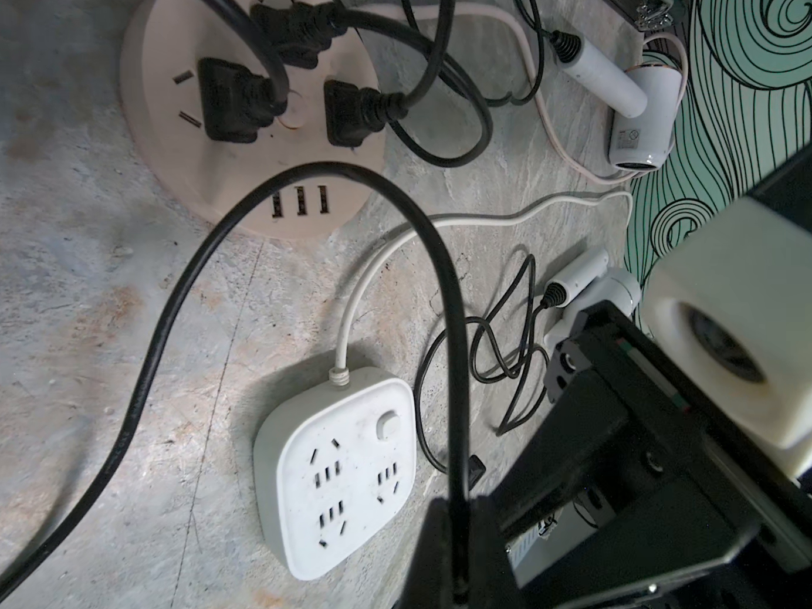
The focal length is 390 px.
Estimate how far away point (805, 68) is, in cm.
53.9
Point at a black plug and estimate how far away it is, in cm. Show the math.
Position in the image: (242, 107)
Edges: (242, 65), (242, 142)
Size in the image = 142 - 65 = 77 px
Real size ~ 2.9 cm
Distance = focal length * real size / size in the image = 390 * 2.9 / 77 = 14.7 cm
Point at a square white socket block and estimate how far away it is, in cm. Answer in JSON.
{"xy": [335, 442], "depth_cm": 22.1}
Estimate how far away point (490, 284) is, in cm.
37.1
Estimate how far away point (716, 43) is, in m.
0.591
